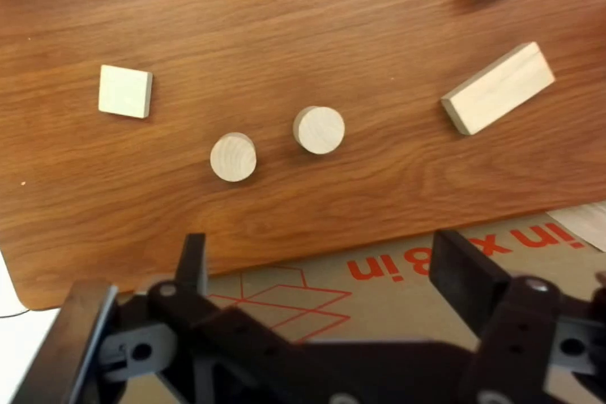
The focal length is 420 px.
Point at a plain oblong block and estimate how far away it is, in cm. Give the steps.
Location: (516, 77)
Edges: (485, 68), (512, 109)
Size in the image = sqrt((512 - 485)^2 + (109 - 68)^2) = 49 px
Actual size ≈ 3.1 cm
Depth = focal length * actual size / size in the image = 420 * 3.1 / 49 = 26.6 cm
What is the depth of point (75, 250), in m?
0.31
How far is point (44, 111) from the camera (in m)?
0.28
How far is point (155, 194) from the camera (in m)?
0.30
